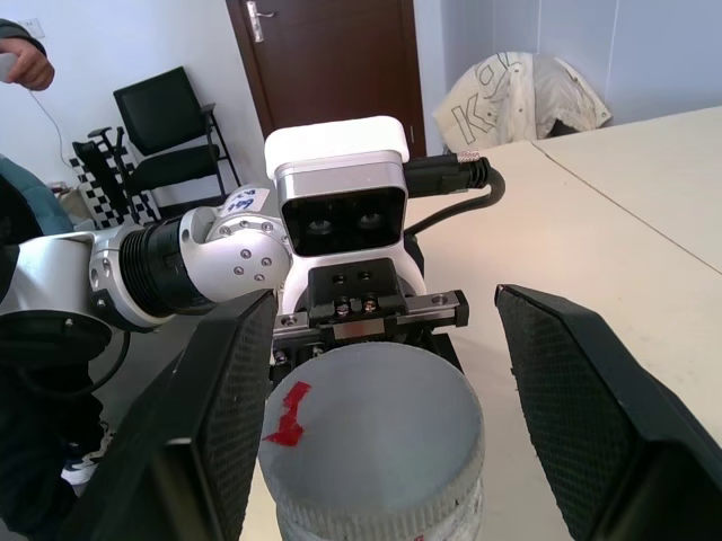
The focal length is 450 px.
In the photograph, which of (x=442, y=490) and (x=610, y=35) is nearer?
(x=442, y=490)

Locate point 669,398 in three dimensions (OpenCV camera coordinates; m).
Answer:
(0.044, 0.018, 0.061)

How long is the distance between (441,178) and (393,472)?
0.358ft

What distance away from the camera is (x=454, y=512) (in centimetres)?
8.5

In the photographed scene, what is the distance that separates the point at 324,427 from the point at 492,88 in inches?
55.92

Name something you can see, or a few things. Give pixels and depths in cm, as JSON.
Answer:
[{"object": "lid", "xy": [372, 424], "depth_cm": 9.6}]

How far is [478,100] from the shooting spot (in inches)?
53.98

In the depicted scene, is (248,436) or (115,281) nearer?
(248,436)

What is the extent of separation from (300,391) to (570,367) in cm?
6.1

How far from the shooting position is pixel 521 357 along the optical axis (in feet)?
0.319

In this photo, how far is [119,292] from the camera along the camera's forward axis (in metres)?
0.256

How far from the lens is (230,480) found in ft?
0.223

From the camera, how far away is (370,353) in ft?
0.379

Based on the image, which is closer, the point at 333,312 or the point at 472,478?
the point at 472,478

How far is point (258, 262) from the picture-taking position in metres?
0.248

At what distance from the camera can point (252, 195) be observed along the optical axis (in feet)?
0.850

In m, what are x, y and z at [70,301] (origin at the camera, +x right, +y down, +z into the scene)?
(-0.165, 0.021, 0.259)

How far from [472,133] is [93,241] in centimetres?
132.4
